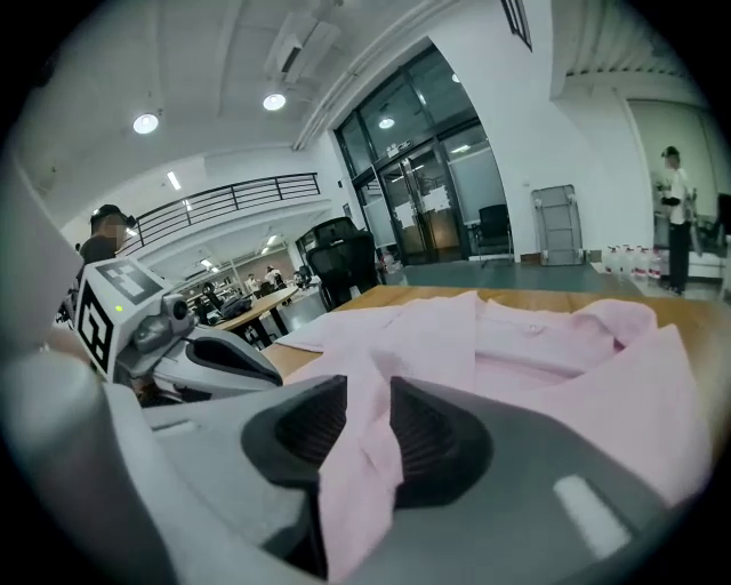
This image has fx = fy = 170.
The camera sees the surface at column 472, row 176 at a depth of 249.5cm.
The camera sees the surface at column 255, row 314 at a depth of 107.8cm.
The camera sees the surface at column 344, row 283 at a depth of 132.3cm.
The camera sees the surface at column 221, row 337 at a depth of 14.0cm.
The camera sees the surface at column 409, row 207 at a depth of 365.3cm.
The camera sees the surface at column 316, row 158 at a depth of 449.1cm.
